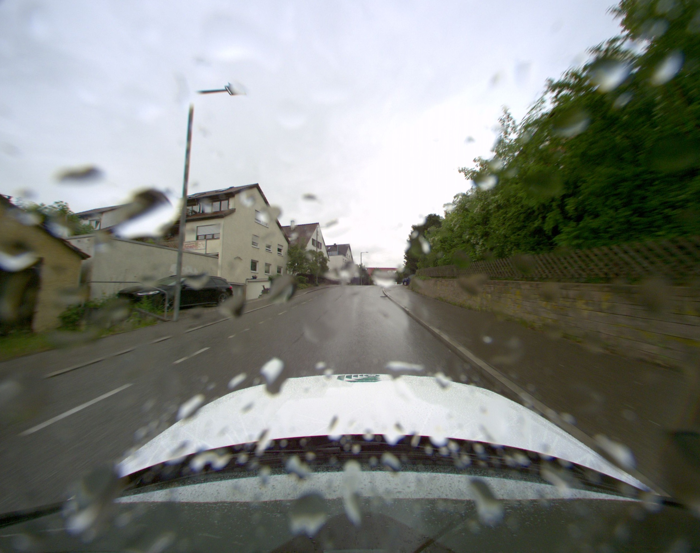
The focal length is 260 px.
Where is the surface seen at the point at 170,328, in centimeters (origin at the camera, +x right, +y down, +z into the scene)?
(-538, 154, 764)

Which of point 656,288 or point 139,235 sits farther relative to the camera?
point 139,235

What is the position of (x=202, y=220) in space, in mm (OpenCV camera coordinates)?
(-13979, -4923, 23976)

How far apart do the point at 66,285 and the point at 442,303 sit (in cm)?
1466

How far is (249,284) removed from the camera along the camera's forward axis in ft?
85.2

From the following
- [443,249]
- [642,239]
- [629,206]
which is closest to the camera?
[642,239]

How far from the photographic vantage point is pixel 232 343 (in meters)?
6.05

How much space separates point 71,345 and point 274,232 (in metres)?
26.3

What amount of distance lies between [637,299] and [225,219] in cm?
2566

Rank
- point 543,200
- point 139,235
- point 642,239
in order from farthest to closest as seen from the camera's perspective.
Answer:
point 139,235 > point 543,200 > point 642,239

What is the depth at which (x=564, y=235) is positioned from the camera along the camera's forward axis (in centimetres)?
641

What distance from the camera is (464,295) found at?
1109cm

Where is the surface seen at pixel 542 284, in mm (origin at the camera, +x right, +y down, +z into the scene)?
(4564, 230, 6354)

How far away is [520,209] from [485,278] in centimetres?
282

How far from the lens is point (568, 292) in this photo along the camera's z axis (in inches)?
219

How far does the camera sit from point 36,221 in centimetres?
802

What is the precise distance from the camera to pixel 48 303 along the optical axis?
838 centimetres

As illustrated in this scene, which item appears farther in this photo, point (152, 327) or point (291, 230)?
point (291, 230)

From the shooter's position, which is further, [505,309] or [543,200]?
[505,309]

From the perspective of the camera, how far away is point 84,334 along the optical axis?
23.6 feet

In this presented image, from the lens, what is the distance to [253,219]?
2737cm

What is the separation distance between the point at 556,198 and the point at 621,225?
2.28m

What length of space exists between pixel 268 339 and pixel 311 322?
7.65 ft
